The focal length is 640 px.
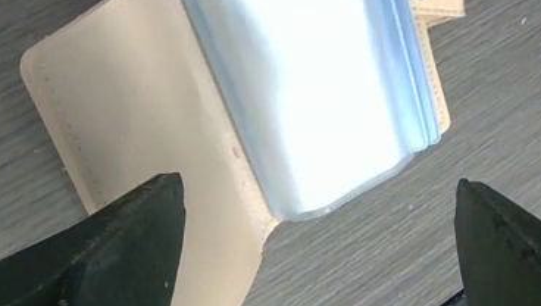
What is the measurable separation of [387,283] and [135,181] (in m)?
0.127

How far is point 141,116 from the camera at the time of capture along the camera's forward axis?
0.199m

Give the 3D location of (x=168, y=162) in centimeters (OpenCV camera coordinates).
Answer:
(-3.2, 0.3, 20.6)

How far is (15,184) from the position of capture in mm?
203

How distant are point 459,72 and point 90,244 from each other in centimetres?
19.2

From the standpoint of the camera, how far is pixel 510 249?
0.107 meters

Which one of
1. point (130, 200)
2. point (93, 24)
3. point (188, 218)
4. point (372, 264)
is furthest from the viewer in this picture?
point (372, 264)

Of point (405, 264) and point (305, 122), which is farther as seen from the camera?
point (405, 264)

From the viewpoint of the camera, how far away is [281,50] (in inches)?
8.16

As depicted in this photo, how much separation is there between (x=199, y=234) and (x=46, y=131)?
57 millimetres

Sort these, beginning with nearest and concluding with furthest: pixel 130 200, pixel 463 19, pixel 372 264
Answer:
1. pixel 130 200
2. pixel 463 19
3. pixel 372 264

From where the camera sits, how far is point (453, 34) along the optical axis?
249mm

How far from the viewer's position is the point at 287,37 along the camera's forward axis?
0.676 feet

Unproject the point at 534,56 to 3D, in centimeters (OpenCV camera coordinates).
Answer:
(11.7, -4.3, 27.0)

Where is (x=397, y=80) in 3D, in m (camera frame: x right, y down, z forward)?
(0.046, -0.026, 0.222)

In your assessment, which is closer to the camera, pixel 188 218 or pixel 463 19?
pixel 188 218

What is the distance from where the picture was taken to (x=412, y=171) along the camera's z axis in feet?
0.863

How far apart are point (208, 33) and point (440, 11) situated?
82mm

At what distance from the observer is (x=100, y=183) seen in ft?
0.668

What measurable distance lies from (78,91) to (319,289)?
128 millimetres

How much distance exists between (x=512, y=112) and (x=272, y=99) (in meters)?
0.124

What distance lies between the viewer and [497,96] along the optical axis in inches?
10.57

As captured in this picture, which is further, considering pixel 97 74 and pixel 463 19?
pixel 463 19
